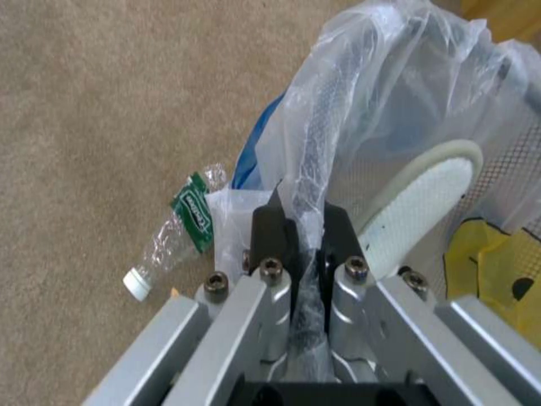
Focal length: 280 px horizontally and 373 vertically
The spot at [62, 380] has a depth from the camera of 291mm.
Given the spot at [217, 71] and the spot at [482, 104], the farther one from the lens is the spot at [217, 71].
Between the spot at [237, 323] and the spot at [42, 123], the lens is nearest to the spot at [237, 323].
